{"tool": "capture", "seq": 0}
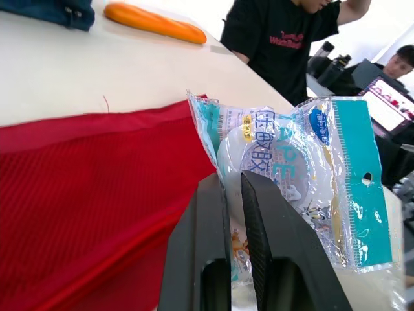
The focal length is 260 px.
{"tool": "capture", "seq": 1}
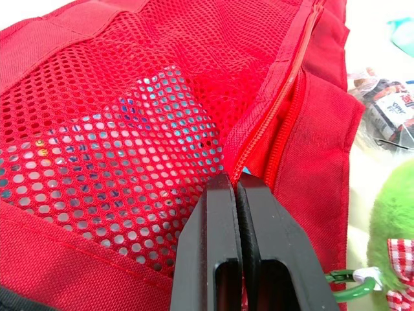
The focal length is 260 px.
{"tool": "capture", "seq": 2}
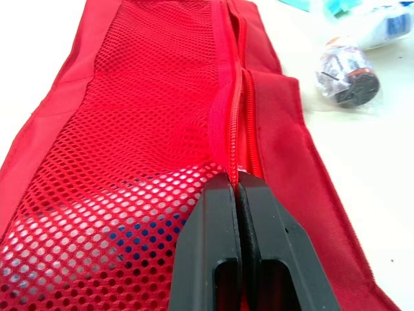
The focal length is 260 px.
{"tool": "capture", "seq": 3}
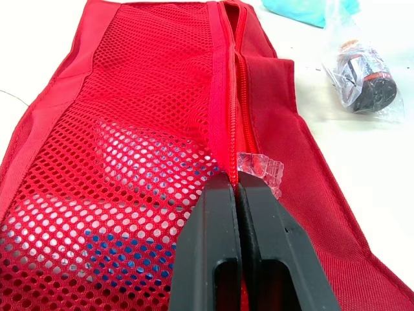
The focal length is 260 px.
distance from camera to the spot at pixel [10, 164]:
125 millimeters
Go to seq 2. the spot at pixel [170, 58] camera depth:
169 millimeters
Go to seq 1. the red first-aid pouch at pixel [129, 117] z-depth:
111 millimeters
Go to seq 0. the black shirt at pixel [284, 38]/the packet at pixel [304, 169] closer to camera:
the packet
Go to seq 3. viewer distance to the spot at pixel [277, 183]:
125 millimeters
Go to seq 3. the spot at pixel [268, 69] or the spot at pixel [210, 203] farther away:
the spot at pixel [268, 69]
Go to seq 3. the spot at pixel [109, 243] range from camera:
92 millimeters
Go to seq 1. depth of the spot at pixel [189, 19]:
160 millimeters
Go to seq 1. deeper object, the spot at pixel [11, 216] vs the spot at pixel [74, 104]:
the spot at pixel [74, 104]
